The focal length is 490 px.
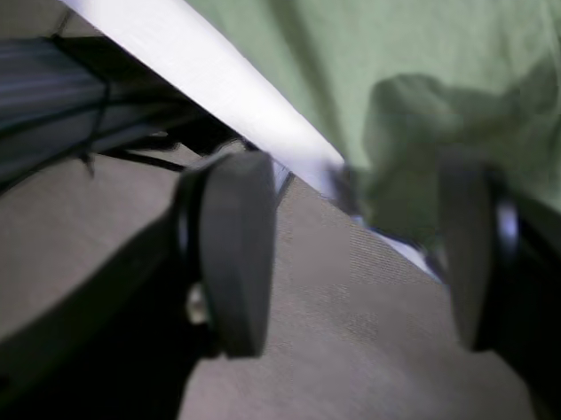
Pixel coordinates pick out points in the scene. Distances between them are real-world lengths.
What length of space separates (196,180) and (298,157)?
0.13m

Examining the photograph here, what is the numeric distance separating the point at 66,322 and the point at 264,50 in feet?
0.52

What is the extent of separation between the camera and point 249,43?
208 millimetres

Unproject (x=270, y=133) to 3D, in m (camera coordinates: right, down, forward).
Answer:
(-0.004, -0.034, 0.221)

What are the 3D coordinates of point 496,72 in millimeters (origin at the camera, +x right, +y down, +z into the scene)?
(80, -51, 170)

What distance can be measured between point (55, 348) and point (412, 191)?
15.7 cm

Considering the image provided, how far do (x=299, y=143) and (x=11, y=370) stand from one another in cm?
16.7

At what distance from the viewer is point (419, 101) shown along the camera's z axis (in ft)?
0.61

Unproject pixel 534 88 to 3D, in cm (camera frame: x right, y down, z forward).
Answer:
(9.3, -4.5, 16.6)

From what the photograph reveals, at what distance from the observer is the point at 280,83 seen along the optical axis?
208 mm

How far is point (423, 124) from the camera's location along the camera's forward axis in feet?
0.62

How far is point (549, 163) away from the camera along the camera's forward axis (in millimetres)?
170

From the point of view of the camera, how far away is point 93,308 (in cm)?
7.4

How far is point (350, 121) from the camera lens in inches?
7.75

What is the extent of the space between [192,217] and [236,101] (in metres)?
0.14

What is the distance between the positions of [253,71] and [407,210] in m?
0.09

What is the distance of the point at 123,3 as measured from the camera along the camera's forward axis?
0.23 metres

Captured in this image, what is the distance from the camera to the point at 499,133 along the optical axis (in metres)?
0.18
